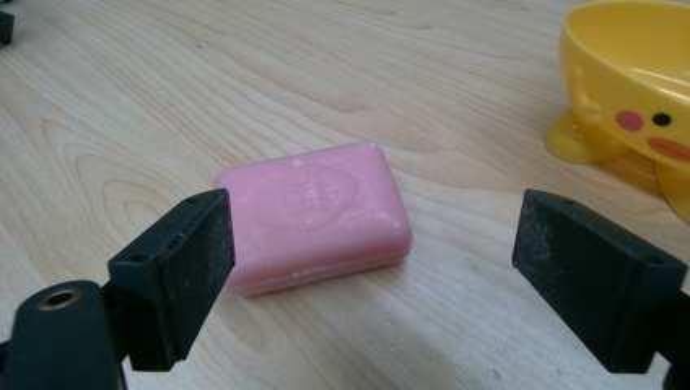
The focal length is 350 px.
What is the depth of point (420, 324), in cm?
13.9
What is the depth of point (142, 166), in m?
0.191
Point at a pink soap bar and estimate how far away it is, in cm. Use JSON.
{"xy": [323, 223], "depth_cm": 13.4}
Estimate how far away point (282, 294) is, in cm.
14.8
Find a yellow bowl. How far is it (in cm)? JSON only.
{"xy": [624, 36], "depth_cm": 16.6}
